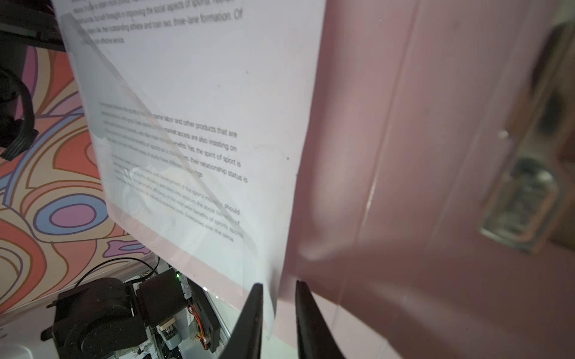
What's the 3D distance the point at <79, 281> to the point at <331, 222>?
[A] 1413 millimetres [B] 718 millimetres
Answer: B
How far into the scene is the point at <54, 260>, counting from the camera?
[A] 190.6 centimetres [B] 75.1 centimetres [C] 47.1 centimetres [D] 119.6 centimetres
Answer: C
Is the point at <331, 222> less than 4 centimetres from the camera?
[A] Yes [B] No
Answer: B
